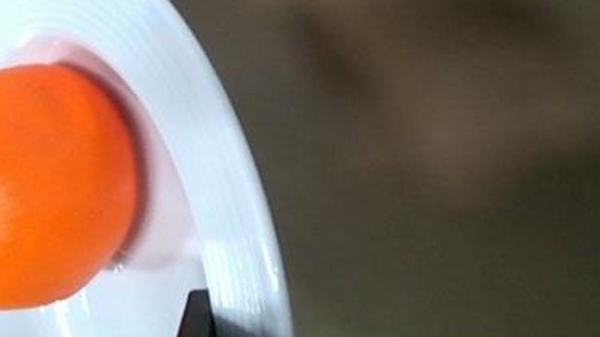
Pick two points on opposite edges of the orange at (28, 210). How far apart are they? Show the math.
True size ≈ 6.3 cm
Edges: (11, 68), (40, 303)
Size in pixels = √((40 - 11)² + (303 - 68)²) = 237 px
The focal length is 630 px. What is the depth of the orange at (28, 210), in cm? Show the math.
Distance = focal length · true size / size in pixels = 630 · 6.3 / 237 = 16.7 cm
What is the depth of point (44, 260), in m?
0.16
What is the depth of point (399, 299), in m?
0.22
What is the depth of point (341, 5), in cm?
18.8
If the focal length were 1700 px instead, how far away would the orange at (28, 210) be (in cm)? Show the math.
Distance = focal length · true size / size in pixels = 1700 · 6.3 / 237 = 45.2 cm
